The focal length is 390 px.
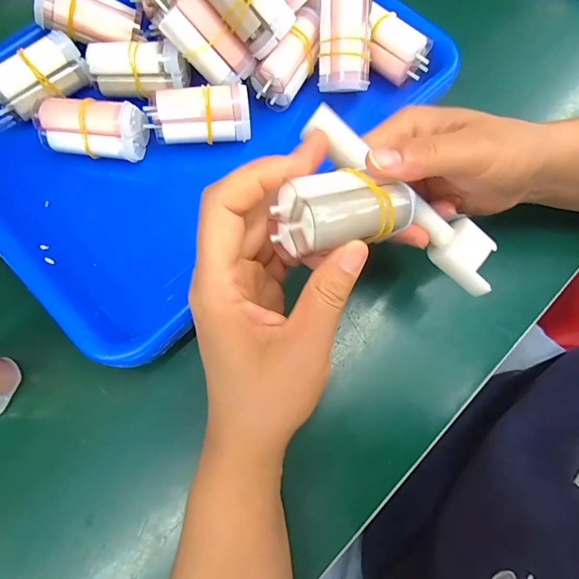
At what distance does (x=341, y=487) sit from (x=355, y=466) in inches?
0.59

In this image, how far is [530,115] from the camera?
1.586 feet

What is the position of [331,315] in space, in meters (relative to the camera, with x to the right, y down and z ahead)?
(0.018, 0.011, 0.166)

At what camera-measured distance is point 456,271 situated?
0.714ft

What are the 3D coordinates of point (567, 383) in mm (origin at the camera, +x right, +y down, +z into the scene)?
(164, 56, 232)

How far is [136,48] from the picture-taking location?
10.69 inches

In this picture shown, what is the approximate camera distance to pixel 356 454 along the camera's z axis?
0.247 meters

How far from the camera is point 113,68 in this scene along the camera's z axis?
27.4cm

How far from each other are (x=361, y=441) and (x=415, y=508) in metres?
0.127

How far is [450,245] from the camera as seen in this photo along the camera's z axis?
21.7cm

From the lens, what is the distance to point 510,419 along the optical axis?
9.59 inches

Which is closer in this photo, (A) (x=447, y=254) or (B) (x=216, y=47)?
(A) (x=447, y=254)

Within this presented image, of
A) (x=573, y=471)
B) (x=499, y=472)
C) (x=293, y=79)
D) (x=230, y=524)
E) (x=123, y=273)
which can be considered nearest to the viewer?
(x=230, y=524)

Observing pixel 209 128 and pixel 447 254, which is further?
pixel 209 128

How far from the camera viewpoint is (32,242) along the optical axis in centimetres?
25.3

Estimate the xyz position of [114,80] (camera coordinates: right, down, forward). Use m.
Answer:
(-0.124, -0.149, 0.279)

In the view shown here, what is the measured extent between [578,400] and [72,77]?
39.1cm

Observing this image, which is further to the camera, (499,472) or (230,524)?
(499,472)

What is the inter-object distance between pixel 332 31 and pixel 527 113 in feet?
1.124

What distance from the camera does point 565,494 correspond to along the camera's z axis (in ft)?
0.638

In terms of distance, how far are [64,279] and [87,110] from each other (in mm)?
111

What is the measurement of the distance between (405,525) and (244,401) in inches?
9.65

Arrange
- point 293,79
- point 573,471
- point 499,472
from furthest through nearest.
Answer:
point 293,79
point 499,472
point 573,471
